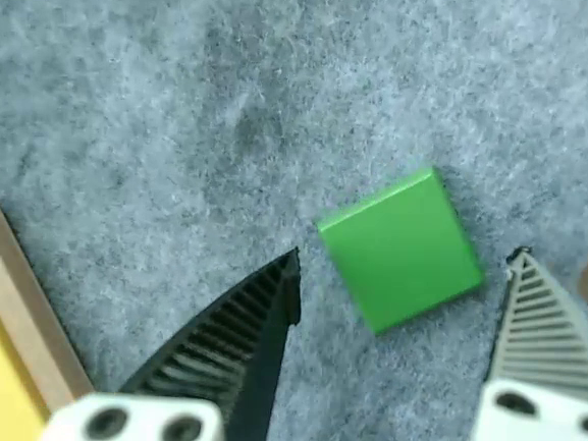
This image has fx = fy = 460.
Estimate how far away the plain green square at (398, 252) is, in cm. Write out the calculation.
Actual size ≈ 3.5 cm
Opposite edges: (344, 280), (459, 223)
Size in the image = sqrt((459 - 344)^2 + (280 - 223)^2) = 128 px
Distance = focal length * actual size / size in the image = 460 * 3.5 / 128 = 12.6 cm
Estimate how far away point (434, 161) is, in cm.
13.1
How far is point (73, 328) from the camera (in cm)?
14.6
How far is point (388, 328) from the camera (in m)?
0.14
